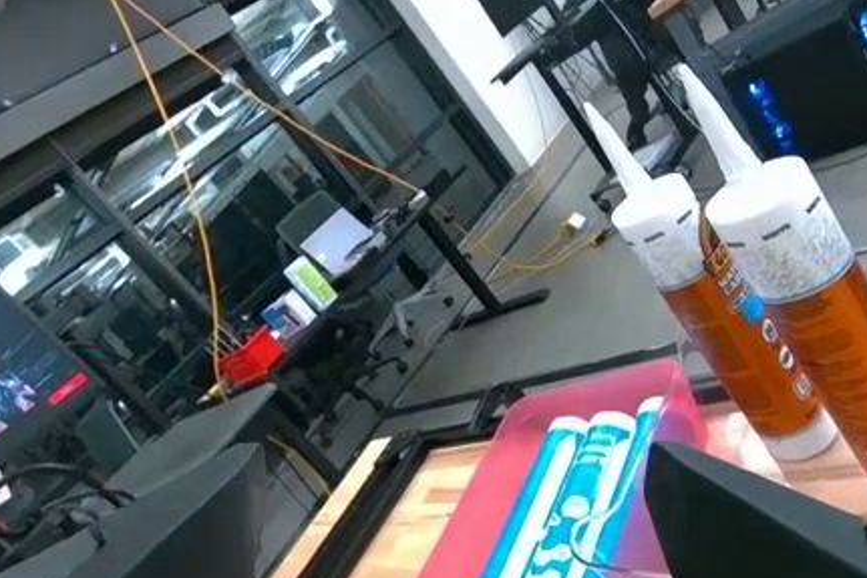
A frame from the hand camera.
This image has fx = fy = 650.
> Vertically, in the tool's frame, how far is it from the tool tip's line to the nozzle at (737,156), in millimetres?
Up by 35mm
> How far does the tube at (713,303) sit from the gripper fingertips, in millimetres?
361mm
> Operator question: is the nozzle at (737,156) to the gripper's left in this view? Write 1 for yes and 0 for no.
0
> How far is it, along the gripper's heading, from the fingertips to the nozzle at (737,156), in millimetres?
238mm
